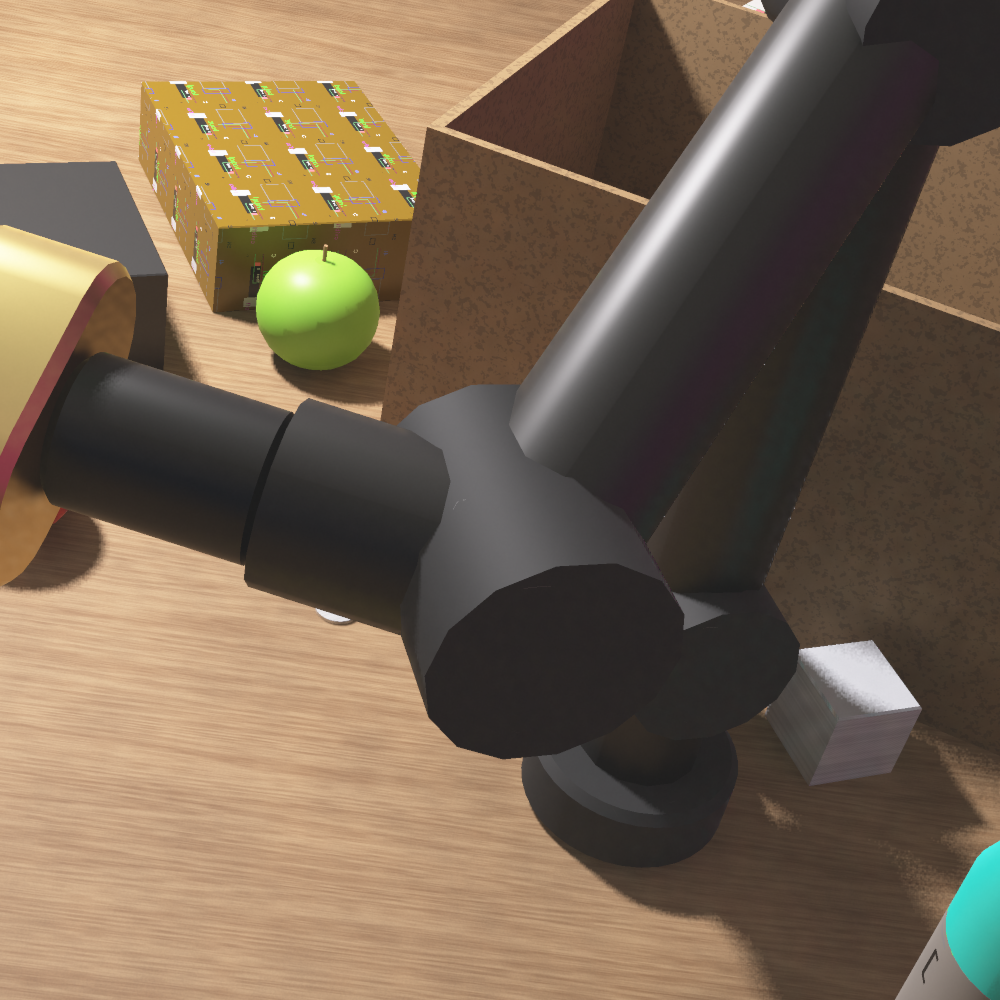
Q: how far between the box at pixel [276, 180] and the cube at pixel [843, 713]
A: 0.514 metres.
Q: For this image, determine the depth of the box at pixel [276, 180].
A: 0.988 metres.
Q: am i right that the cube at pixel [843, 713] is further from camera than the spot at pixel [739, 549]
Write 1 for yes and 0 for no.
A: 1
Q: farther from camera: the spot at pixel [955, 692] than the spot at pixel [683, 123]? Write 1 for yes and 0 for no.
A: 0
